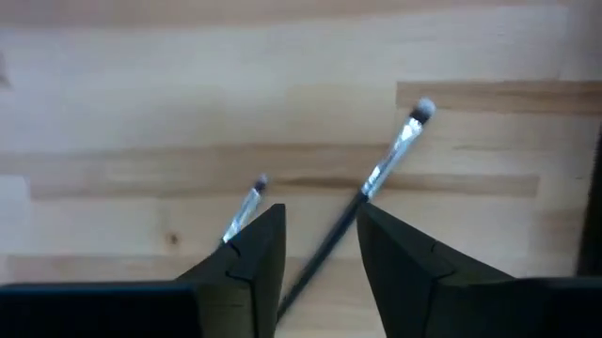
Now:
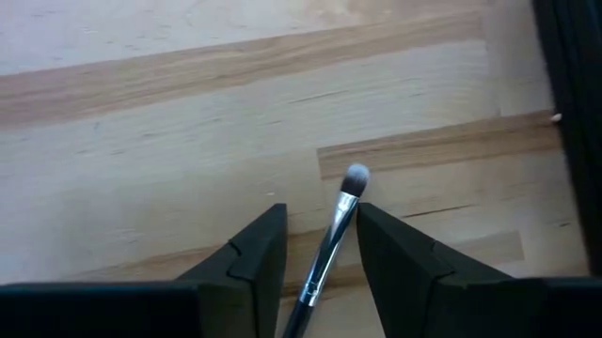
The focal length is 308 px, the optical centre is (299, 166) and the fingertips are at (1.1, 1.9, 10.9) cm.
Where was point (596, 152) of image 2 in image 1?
out of view
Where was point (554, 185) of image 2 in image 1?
[583, 146]
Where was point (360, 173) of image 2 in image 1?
[427, 107]
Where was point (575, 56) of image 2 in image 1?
out of view
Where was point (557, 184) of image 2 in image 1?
[585, 145]
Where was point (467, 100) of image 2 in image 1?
[536, 60]
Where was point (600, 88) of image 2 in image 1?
out of view
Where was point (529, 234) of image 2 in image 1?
[547, 180]
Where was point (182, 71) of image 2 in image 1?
out of view
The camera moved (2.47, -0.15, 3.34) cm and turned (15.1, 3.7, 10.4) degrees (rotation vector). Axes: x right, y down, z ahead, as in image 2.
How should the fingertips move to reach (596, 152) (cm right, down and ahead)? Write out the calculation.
Same point in image 1: out of view, so can't triangulate
Depth by eye: about 10.8 cm
Right of the camera: about 10.6 cm
Down from the camera: about -0.5 cm
From the fingertips = (right, down, depth) - fingertips = (10.6, -0.5, 10.8) - (1.1, 1.9, 10.9) = (9.5, -2.4, -0.1) cm
Would the fingertips close on that exact spot? no
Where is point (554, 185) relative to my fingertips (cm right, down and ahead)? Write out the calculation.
Same point in image 1: (583, 146)
Lens distortion: small
With the camera's turn undone = (583, 146) rotated by (-15.1, -3.7, -10.4) degrees = (547, 179)
Shift in x = 547 - 554 = -7 px, too small to triangulate
Depth by eye: about 11.8 cm
Right of the camera: about 10.0 cm
Down from the camera: about 0.7 cm
From the fingertips = (right, down, depth) - fingertips = (10.0, 0.7, 11.8) - (1.1, 1.9, 10.9) = (8.9, -1.2, 0.9) cm
Would the fingertips close on that exact spot? no
